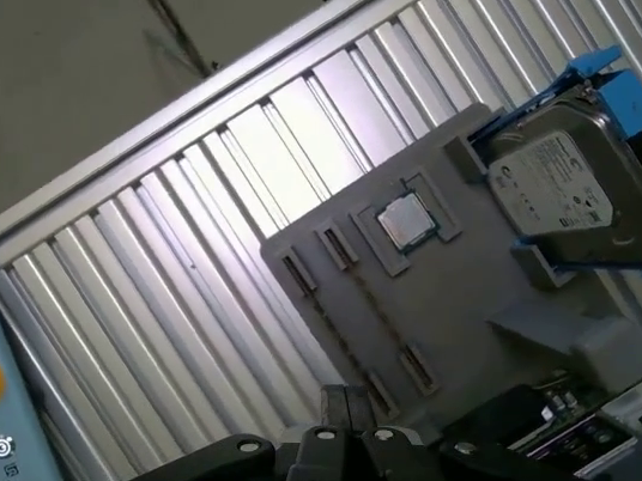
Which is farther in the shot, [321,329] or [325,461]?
[321,329]

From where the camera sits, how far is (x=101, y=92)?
1.134 m

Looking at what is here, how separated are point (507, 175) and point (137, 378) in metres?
0.311

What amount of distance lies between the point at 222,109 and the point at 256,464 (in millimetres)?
310

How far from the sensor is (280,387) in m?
0.364

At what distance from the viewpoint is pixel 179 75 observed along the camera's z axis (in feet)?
3.743

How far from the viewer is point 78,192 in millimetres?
365

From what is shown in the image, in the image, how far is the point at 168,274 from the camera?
1.193 ft

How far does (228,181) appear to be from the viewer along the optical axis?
14.39 inches

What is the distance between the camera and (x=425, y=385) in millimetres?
339

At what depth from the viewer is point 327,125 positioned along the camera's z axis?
0.367m

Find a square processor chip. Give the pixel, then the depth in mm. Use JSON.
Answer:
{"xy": [407, 221], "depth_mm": 348}

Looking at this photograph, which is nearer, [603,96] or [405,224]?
[603,96]

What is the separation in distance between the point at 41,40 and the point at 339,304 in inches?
45.96

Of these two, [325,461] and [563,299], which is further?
[563,299]

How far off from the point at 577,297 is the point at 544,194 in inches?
4.55

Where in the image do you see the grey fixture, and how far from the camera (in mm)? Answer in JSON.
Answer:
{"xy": [455, 308], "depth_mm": 359}

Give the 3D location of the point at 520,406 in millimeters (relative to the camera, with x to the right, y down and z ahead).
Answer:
(129, 108, 305)

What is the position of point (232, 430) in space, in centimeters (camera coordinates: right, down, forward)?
(-6.7, 14.5, 35.5)
